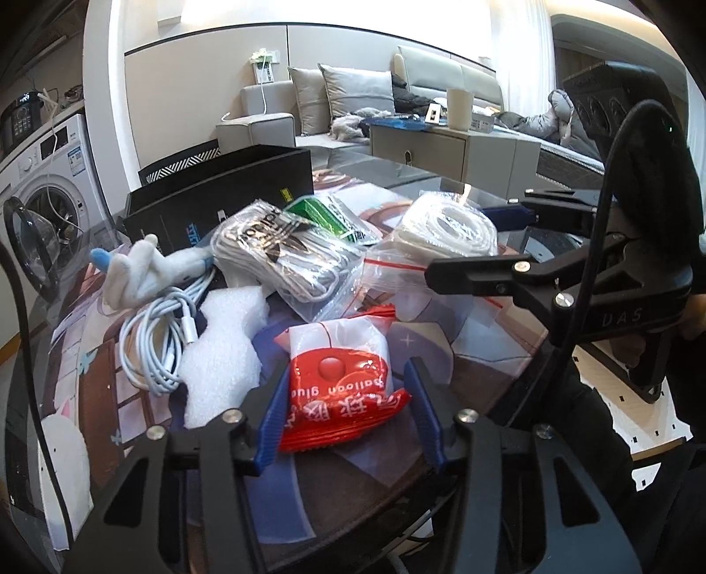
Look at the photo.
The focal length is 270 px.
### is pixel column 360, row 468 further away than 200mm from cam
no

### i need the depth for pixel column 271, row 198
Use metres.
0.228m

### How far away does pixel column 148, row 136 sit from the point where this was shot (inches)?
40.6in

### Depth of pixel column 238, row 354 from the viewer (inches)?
4.8in

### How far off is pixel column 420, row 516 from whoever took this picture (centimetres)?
8.0cm

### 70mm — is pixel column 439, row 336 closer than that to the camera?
no

